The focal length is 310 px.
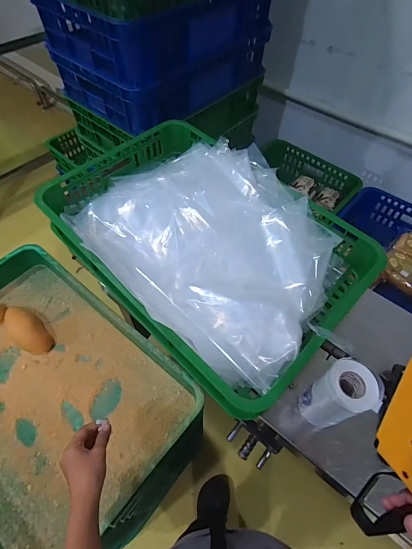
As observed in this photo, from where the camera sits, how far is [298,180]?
52.28 inches

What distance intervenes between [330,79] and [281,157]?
0.325 metres

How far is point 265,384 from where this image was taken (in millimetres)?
499

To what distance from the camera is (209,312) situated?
1.846ft

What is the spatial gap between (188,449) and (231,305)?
3.008 ft

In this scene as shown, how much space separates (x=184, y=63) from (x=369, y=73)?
2.357 ft

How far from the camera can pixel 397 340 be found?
582 mm

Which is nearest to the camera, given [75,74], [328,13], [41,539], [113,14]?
[41,539]

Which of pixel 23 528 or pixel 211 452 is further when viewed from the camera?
pixel 211 452

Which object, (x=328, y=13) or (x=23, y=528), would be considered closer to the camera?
(x=23, y=528)

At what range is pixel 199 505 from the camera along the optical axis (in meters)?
1.161

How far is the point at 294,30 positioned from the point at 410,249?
909 millimetres

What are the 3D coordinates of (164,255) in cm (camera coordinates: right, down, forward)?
(-8.4, -3.9, 63.6)

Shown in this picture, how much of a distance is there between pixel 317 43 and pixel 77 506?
4.865 ft

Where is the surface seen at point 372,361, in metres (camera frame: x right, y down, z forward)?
(0.305, 0.159, 0.566)

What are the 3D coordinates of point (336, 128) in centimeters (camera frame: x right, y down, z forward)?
(55.3, -61.9, 131.3)

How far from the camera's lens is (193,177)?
73.4 cm

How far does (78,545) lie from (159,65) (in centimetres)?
91.9

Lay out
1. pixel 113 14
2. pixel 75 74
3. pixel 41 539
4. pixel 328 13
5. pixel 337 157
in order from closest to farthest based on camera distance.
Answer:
pixel 41 539
pixel 113 14
pixel 75 74
pixel 328 13
pixel 337 157

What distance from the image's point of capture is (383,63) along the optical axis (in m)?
1.050

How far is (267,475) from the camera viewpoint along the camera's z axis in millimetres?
1169

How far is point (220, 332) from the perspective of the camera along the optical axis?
1.794 ft

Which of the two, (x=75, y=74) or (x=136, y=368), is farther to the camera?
(x=75, y=74)
